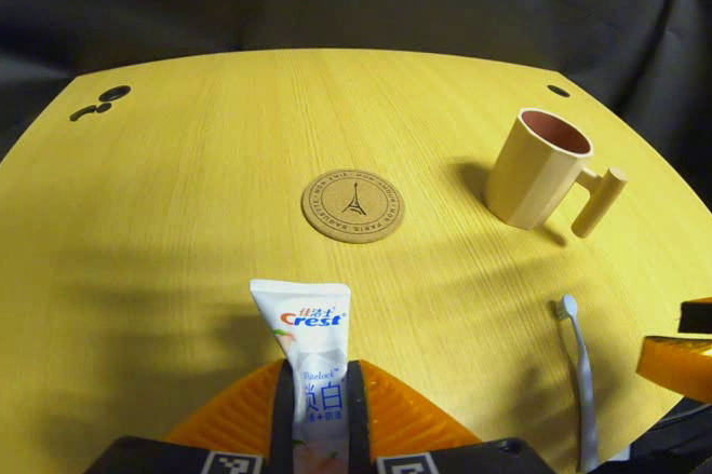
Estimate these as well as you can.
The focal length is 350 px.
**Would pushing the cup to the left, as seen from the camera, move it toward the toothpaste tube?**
Yes.

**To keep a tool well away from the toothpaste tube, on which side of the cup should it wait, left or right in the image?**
Right.

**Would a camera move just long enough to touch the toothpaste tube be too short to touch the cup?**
Yes.

